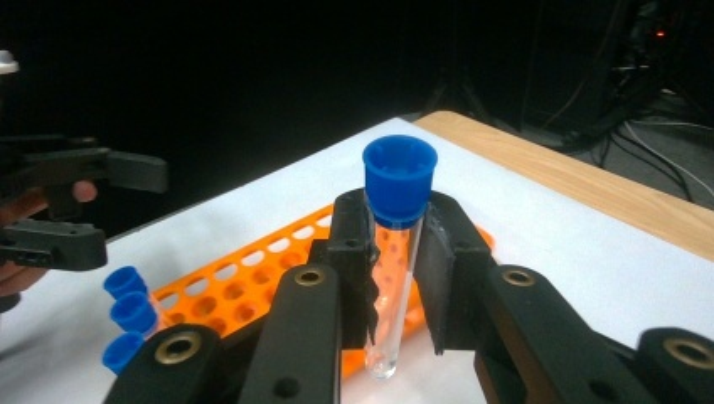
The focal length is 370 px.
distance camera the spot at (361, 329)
approx. 8.5 cm
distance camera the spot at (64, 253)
approx. 18.2 cm
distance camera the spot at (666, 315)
approx. 25.7 cm
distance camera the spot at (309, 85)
approx. 114.7 cm
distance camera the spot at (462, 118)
approx. 56.8 cm
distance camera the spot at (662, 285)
approx. 27.6 cm
